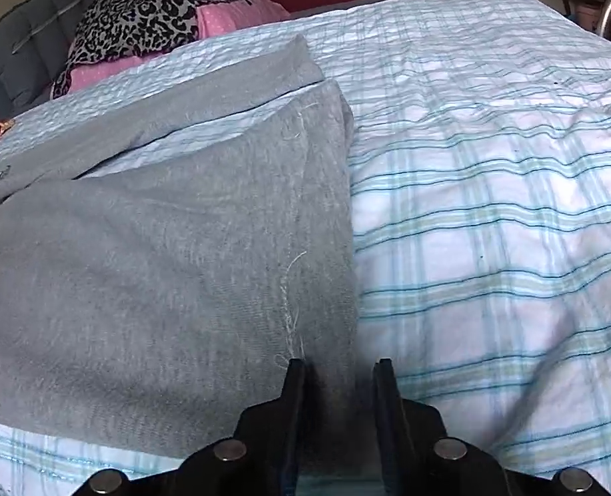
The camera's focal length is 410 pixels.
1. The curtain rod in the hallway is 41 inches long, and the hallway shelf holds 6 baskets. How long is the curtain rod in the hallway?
41 inches
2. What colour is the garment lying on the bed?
The garment is grey.
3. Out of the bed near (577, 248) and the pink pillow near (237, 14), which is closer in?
The bed.
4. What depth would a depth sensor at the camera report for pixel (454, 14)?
56.5 centimetres.
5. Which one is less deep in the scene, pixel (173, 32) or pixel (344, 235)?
Pixel (344, 235).
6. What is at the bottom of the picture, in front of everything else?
Black gripper fingers
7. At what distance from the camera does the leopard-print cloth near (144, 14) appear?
107.3 centimetres.
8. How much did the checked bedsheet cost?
Can't tell from the photo
